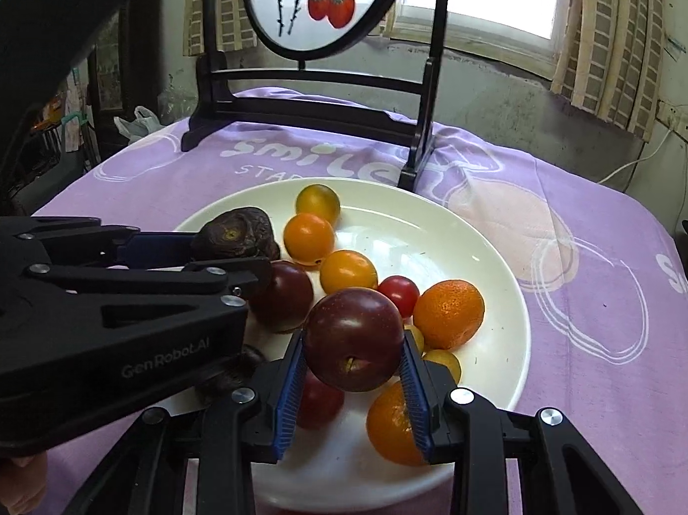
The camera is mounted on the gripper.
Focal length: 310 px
How far back from the lens is the dark red plum located at column 354, row 340?
1. 3.3 centimeters 2. 9.5 centimeters 3. 16.2 centimeters 4. 5.6 centimeters
2. 9.5 centimeters
Let's figure out how wide the dark red plum located at column 354, row 340 is.
1. 2.3 centimeters 2. 3.4 centimeters
2. 3.4 centimeters
